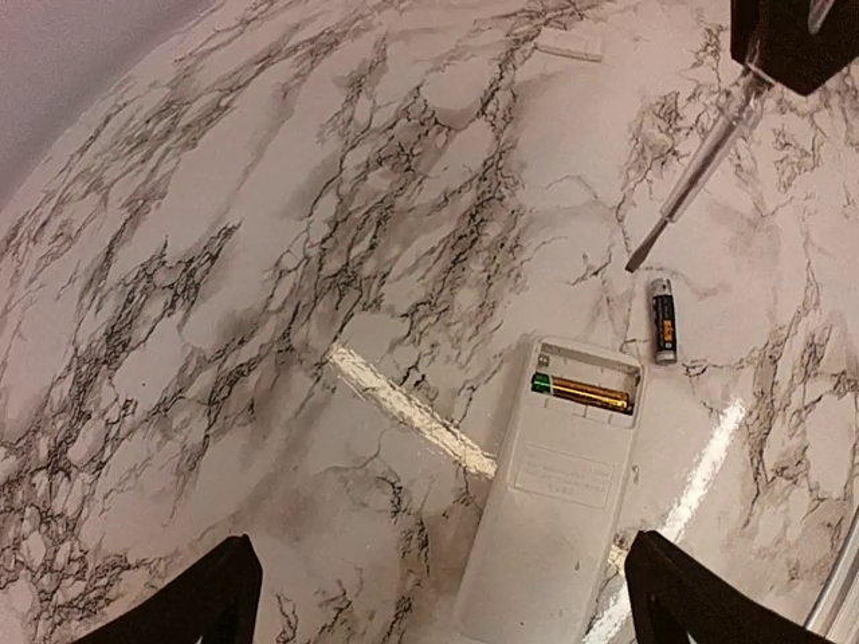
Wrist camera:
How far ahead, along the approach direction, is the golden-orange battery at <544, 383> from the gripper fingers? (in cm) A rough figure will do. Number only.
10
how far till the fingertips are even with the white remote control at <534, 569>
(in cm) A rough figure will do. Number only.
4
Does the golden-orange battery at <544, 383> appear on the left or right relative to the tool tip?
right
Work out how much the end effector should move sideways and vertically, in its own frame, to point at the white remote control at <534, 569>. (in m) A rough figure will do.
right 0.04; down 0.06
